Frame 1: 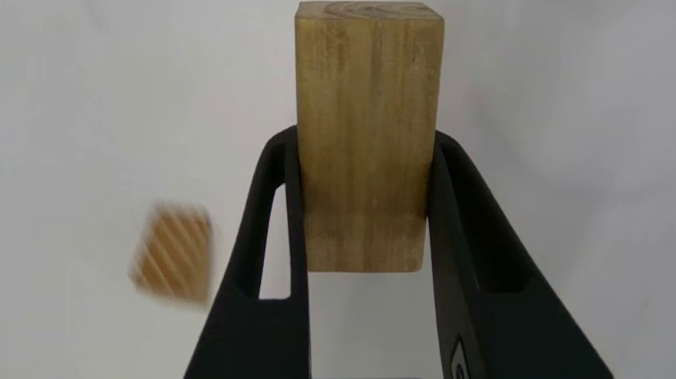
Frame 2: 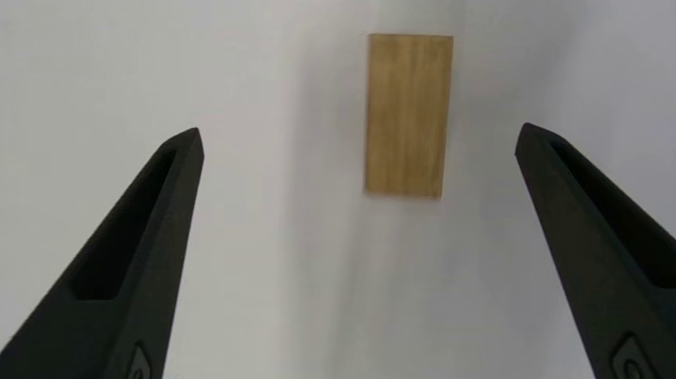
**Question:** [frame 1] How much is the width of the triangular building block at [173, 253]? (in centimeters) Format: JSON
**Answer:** {"result_cm": 3.6}

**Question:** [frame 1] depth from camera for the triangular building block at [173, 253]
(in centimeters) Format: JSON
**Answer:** {"result_cm": 22.3}

